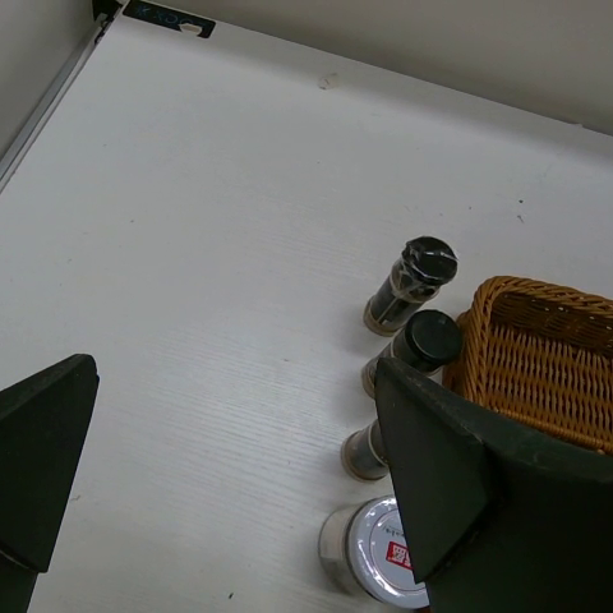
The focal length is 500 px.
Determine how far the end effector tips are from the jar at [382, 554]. It measures 200mm.
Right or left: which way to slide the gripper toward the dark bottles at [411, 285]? The dark bottles at [411, 285]? right.
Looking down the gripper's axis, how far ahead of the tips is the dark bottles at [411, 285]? I'd say 172mm.
